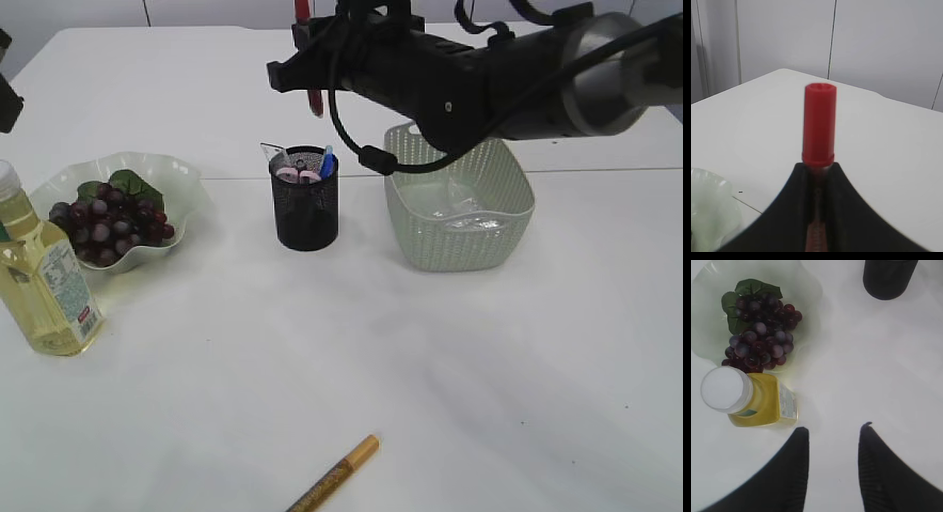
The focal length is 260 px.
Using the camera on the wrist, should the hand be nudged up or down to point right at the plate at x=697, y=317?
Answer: Up
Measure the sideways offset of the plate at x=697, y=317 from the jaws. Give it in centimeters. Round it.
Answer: 21 cm to the left
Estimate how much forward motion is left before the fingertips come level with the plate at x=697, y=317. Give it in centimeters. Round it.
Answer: ~32 cm
